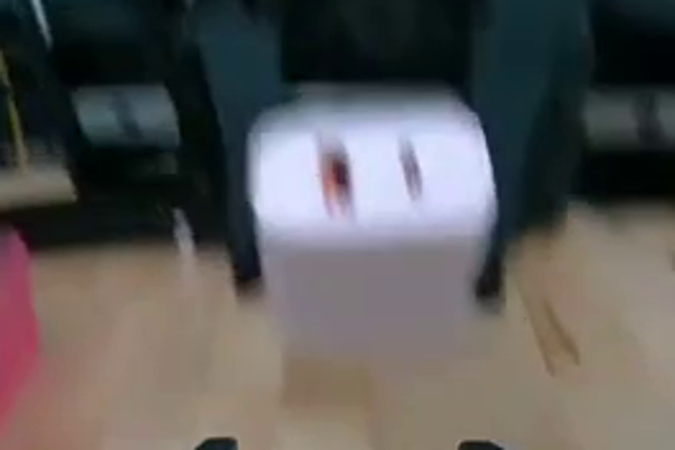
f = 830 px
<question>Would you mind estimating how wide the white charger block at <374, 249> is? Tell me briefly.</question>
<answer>In reality, the white charger block at <374, 249> is 4.1 cm wide.</answer>
